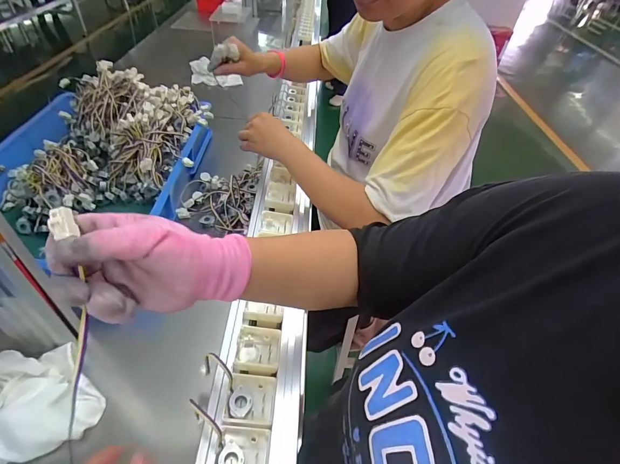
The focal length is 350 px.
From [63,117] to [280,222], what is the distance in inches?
26.78

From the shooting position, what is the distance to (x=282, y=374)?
0.54m

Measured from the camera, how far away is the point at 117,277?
0.849 feet

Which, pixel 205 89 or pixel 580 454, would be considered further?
pixel 205 89

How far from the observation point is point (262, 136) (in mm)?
644

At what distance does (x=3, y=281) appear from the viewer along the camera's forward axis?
1.364ft

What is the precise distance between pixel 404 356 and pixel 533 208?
0.13 m

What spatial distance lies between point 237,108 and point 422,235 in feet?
4.12

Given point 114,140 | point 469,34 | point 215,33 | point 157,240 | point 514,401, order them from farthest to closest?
1. point 215,33
2. point 114,140
3. point 469,34
4. point 157,240
5. point 514,401

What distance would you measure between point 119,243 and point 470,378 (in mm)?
243

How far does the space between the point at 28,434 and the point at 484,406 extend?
1.729 ft

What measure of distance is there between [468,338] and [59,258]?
0.876 ft

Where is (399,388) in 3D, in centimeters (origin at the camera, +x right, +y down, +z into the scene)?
(6.2, 10.9, 24.2)

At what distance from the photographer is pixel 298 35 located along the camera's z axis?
1.36 metres

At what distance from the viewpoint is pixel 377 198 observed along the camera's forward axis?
0.52 metres

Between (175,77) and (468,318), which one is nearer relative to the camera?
(468,318)

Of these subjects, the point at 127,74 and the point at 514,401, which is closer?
the point at 514,401

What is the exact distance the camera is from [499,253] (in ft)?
0.74

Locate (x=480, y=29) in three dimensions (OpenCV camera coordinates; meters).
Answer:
(0.242, -0.287, 0.493)

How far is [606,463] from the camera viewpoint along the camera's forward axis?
0.15 meters

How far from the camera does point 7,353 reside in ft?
1.63

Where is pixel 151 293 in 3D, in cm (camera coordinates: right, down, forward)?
(-12.2, 4.7, 26.8)

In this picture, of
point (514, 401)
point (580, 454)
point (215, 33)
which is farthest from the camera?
point (215, 33)
